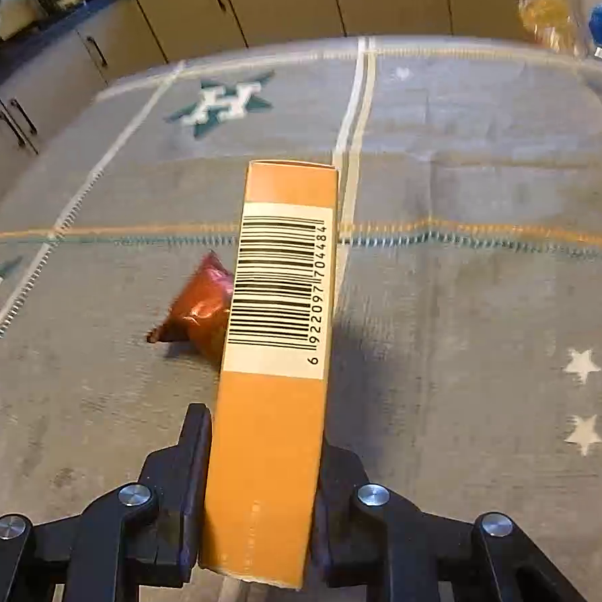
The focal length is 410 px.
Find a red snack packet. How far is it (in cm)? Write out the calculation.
Pixel: (196, 319)
Endpoints: (186, 340), (217, 256)
Span in pixels = √((217 - 186)² + (340 - 256)²) = 90 px
Actual span ≈ 3.9 cm
Depth = focal length × actual span / span in pixels = 410 × 3.9 / 90 = 17.8 cm
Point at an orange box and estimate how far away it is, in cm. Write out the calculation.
Pixel: (274, 370)
Endpoints: (222, 365), (326, 379)
Span in pixels = √((326 - 222)² + (379 - 365)²) = 105 px
Actual span ≈ 2.3 cm
Depth = focal length × actual span / span in pixels = 410 × 2.3 / 105 = 9.0 cm
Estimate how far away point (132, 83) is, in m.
0.435
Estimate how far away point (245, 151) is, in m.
0.271
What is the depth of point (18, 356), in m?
0.226
